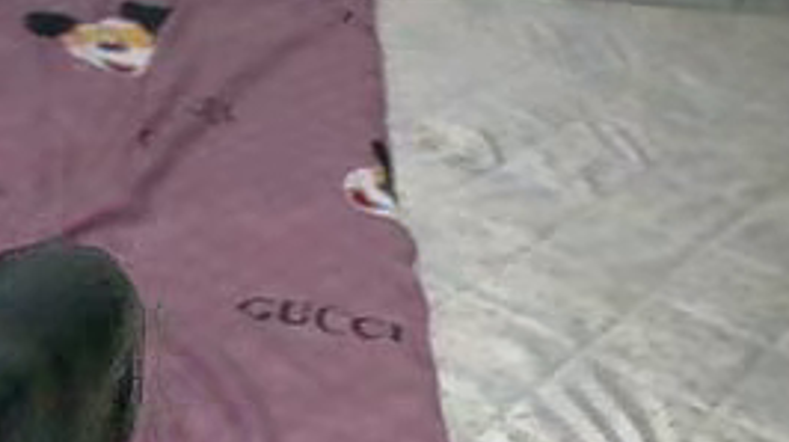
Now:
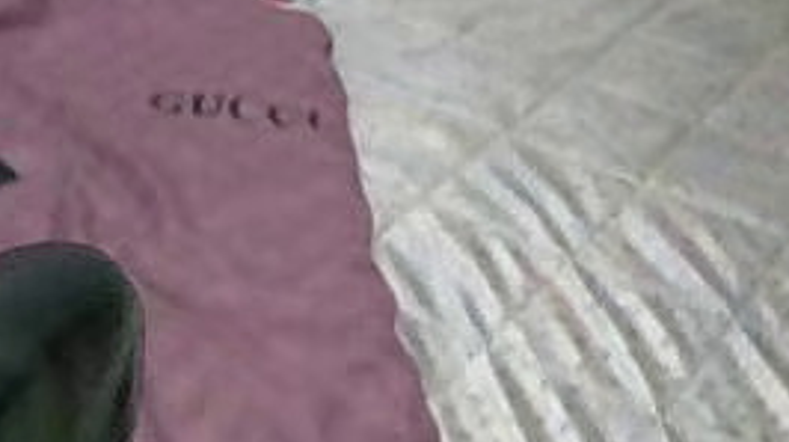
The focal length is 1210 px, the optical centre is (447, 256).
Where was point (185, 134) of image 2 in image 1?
[272, 344]
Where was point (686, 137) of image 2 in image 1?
[758, 363]
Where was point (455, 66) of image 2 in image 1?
[533, 276]
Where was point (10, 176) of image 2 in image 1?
hidden
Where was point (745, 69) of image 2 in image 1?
out of view
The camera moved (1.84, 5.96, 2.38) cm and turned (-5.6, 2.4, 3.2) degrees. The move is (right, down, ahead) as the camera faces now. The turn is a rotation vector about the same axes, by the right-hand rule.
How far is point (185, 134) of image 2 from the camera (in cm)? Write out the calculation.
Same point in image 1: (272, 344)
Lens distortion: small
Corrected for the turn = (272, 344) rotated by (5.6, -2.4, -3.2) degrees = (222, 237)
Shift in y = 237 - 134 = 103 px
Pixels from centre = 237 - 256 = -19 px
Depth = (focal length * move down - pixels from centre * move ahead) / shift = (1210 * 5.96 - (-19) * 2.38) / 103 = (7211.6 - (-45.22)) / 103 = 7256.82 / 103 = 70.5 cm
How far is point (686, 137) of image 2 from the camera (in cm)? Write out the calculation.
Same point in image 1: (758, 363)
Lens distortion: small
Corrected for the turn = (758, 363) rotated by (5.6, -2.4, -3.2) degrees = (706, 228)
Shift in y = 228 - 137 = 91 px
Pixels from centre = 228 - 256 = -28 px
Depth = (focal length * move down - pixels from centre * move ahead) / shift = (1210 * 5.96 - (-28) * 2.38) / 91 = (7211.6 - (-66.64)) / 91 = 7278.24 / 91 = 80.0 cm
